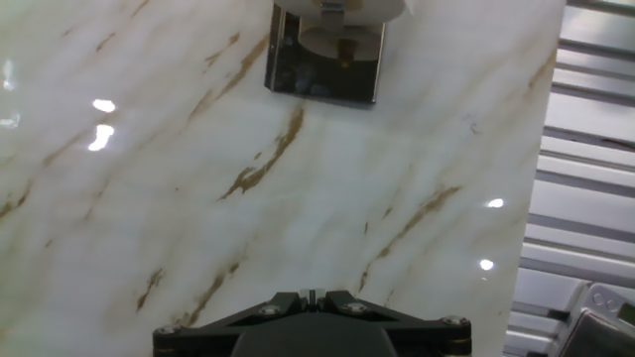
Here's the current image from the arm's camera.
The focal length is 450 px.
Operator: Find the distance between the point at (448, 88) and the camera. I need it in centimetres. Number only.
Robot: 40.5
Operator: distance camera the point at (421, 25)
I need it in centimetres. Number only.
Robot: 40.7
Operator: depth of the point at (149, 36)
I need it in centimetres. Number only.
Robot: 41.3
